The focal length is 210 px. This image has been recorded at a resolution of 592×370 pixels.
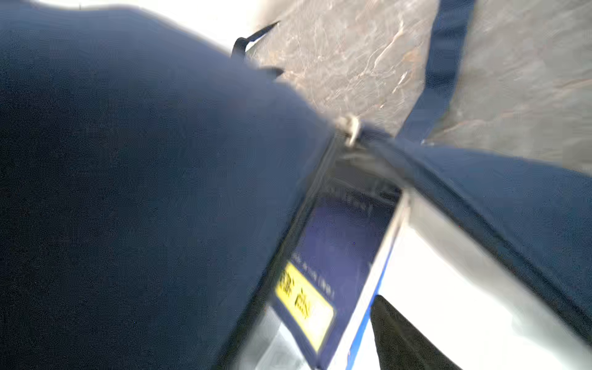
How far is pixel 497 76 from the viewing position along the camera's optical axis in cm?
14.7

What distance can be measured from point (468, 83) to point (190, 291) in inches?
8.59

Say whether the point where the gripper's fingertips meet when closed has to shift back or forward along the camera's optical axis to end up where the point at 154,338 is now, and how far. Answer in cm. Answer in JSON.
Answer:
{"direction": "back", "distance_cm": 3.5}

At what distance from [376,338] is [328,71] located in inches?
9.81

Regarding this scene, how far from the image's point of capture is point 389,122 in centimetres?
19.6

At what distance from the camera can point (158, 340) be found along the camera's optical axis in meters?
0.059

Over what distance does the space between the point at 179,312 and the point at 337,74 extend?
0.253 m

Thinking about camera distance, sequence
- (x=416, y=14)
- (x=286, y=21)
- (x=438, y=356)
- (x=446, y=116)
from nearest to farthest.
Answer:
1. (x=438, y=356)
2. (x=446, y=116)
3. (x=416, y=14)
4. (x=286, y=21)

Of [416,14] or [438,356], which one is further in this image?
[416,14]

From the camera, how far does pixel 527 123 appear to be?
0.136 metres

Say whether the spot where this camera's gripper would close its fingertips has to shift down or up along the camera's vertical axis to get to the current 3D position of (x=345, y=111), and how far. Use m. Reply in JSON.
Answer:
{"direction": "up", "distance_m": 0.126}

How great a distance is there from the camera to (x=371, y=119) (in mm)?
209

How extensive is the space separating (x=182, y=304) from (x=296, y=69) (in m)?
0.294

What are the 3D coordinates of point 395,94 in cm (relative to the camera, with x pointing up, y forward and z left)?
(7.8, 19.4, -10.3)

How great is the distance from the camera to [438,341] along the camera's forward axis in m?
0.160

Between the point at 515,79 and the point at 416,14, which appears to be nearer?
the point at 515,79

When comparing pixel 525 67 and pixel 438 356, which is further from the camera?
pixel 525 67

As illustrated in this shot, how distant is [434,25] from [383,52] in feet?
0.136

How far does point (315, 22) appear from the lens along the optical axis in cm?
26.8

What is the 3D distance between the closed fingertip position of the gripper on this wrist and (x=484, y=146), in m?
0.172

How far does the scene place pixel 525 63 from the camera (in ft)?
0.451

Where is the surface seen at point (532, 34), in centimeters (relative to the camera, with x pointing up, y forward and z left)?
(9.2, 13.6, -16.2)

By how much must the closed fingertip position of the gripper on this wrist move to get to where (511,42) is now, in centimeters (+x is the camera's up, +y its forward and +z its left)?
(14.1, 4.9, -15.7)

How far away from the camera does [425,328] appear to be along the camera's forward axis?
166mm

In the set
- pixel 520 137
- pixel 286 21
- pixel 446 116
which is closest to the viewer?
pixel 520 137

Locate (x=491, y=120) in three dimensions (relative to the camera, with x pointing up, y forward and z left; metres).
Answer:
(0.043, 0.148, -0.147)

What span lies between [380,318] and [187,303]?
0.243 ft
